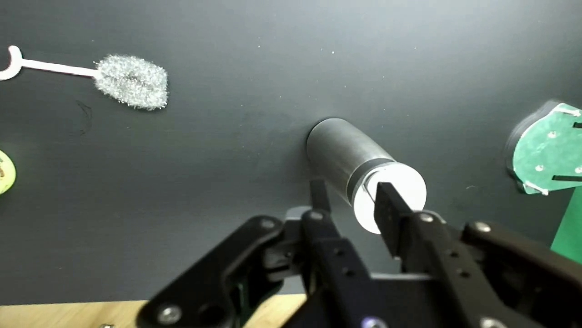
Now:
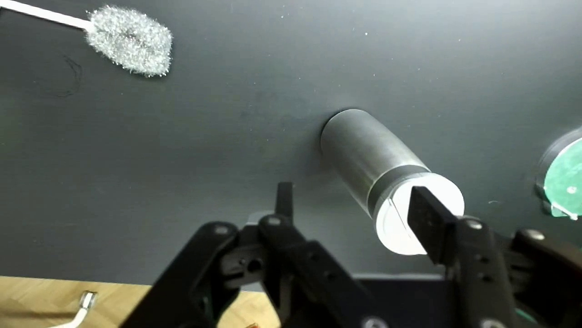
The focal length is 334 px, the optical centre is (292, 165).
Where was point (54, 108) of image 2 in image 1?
[70, 146]
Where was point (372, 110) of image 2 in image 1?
[348, 117]
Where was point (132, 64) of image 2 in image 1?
[136, 101]
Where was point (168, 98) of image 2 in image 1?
[168, 127]
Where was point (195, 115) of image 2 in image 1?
[193, 139]
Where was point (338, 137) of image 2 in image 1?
[320, 143]
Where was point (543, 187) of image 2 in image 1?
[512, 168]
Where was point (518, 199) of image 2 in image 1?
[493, 182]
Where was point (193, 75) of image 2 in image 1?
[187, 105]
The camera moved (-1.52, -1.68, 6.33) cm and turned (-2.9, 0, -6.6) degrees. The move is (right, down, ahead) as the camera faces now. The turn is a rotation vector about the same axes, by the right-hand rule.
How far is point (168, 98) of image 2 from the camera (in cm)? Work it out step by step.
Match in image 1: (168, 127)
Lens distortion: small
With the camera's turn undone = (168, 127) rotated by (2.9, 0, 6.6) degrees = (173, 96)
Disparity in x = 173 - 168 = 5 px, too small to triangulate
Depth ~ 46.9 cm
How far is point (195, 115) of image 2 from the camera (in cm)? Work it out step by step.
Match in image 1: (193, 139)
Lens distortion: small
With the camera's turn undone = (193, 139) rotated by (2.9, 0, 6.6) degrees = (197, 111)
Disparity in y = 111 - 115 = -4 px, too small to triangulate
Depth ~ 48.5 cm
